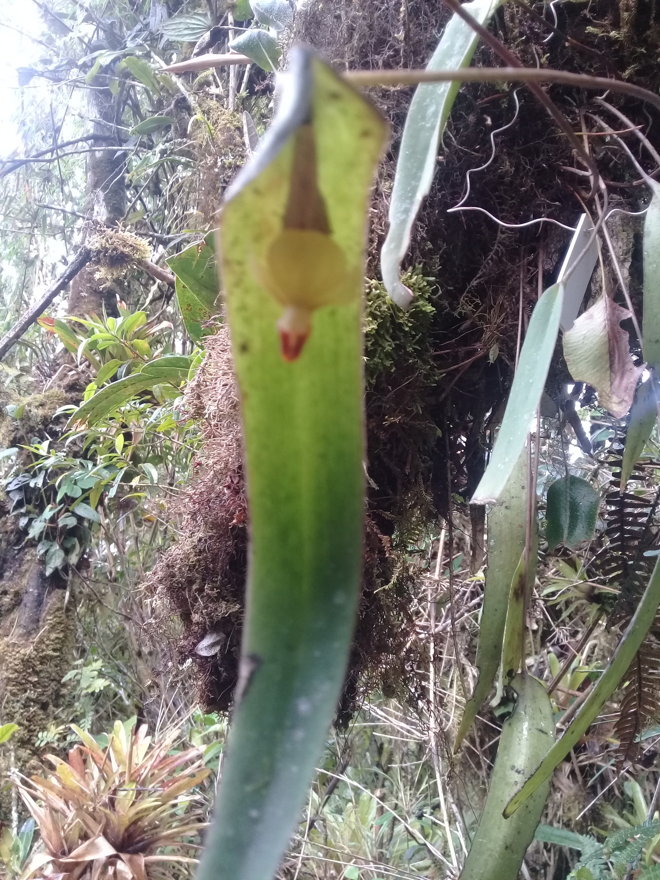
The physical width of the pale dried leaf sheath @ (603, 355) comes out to 4 cm.
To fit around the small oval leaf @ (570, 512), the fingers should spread 4 cm.
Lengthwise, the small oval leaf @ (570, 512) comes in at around 6 cm.
